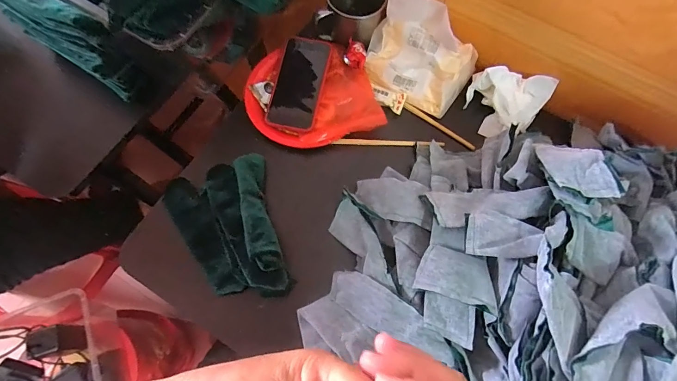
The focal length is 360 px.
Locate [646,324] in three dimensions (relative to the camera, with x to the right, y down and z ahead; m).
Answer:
(0.235, 0.103, 0.272)

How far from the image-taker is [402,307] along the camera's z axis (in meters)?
0.385

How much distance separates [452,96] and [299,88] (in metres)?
0.275

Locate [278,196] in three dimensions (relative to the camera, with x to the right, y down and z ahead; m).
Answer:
(-0.082, 0.008, 0.484)

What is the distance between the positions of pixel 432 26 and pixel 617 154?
0.272 meters

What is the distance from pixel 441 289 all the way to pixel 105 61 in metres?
0.479

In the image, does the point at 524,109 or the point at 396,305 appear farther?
the point at 524,109

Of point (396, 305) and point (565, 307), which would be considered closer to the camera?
point (565, 307)

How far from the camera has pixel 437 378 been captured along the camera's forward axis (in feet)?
0.583

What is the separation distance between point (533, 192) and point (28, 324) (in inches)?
36.06

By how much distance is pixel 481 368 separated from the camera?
378 mm

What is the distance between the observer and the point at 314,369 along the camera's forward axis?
17.7 centimetres

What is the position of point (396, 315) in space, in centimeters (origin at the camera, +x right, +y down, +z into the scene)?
(6.3, 13.6, 38.8)

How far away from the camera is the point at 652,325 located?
27.2 centimetres

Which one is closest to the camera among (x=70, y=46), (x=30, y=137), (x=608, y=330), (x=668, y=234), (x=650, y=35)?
(x=608, y=330)

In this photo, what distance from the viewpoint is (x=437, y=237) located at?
1.242 ft

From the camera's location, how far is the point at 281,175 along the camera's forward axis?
486mm

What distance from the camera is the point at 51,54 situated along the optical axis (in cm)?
53.9

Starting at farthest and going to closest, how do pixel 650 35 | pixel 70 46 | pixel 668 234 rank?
pixel 70 46 → pixel 650 35 → pixel 668 234

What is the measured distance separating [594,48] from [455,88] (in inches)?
7.00

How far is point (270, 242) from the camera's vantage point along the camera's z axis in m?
0.409

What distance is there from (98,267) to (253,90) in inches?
33.97

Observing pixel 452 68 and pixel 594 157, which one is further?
pixel 452 68
